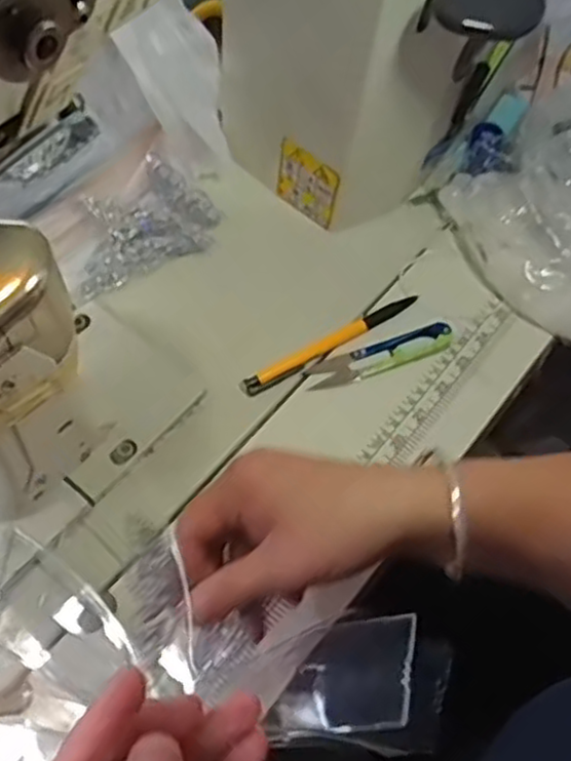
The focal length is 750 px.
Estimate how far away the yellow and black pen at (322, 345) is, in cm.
50.9
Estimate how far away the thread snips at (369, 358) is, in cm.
50.8
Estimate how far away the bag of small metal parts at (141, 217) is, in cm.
52.4
